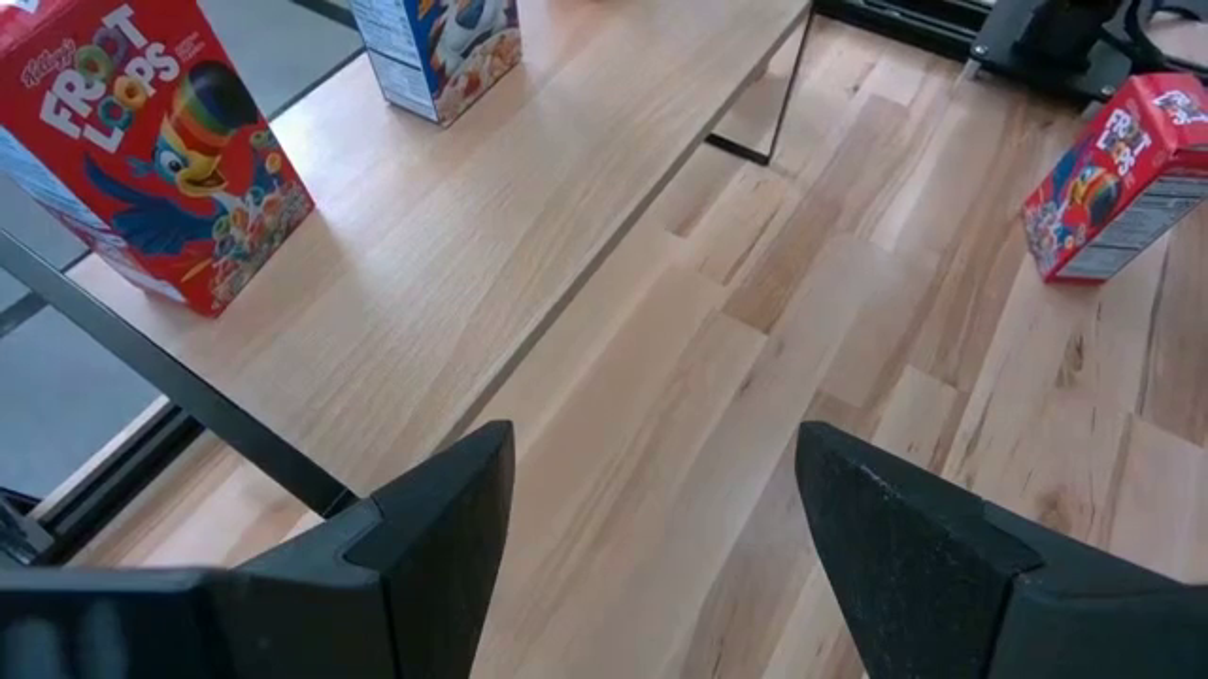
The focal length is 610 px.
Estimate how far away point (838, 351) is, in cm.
41.9
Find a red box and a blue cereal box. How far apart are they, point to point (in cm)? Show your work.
Red box: pixel (140, 149), depth ≈ 20.5 cm
Blue cereal box: pixel (442, 44), depth ≈ 28.7 cm
Offset across the image ≈ 11.1 cm
Depth offset = 28.7 - 20.5 = 8.2 cm
Distance = sqrt(offset across the image^2 + depth offset^2) = sqrt(11.1^2 + 8.2^2) = 13.8 cm
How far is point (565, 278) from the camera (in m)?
0.27
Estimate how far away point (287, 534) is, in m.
0.36
